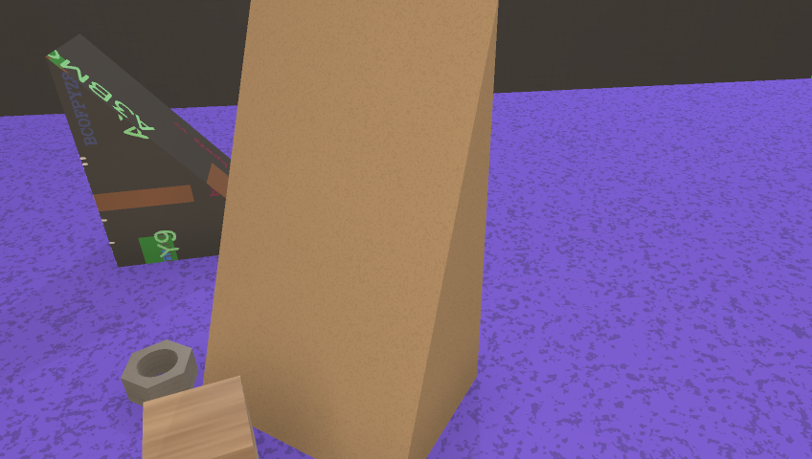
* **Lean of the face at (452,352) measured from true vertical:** 0 degrees
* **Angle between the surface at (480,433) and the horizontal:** 0 degrees
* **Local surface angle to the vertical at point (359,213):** 24 degrees
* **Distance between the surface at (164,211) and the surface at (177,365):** 5 in
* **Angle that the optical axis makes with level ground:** 31 degrees
